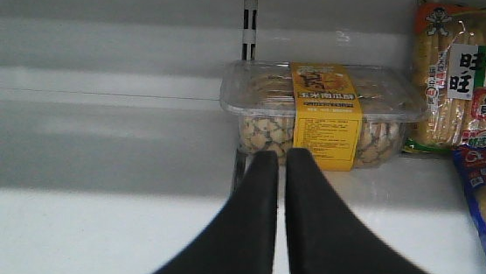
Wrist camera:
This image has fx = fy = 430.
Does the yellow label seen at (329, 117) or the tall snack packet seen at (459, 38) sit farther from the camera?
tall snack packet
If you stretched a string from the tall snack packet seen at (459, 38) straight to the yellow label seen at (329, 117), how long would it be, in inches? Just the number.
8.4
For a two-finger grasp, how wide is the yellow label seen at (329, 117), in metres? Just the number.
0.072
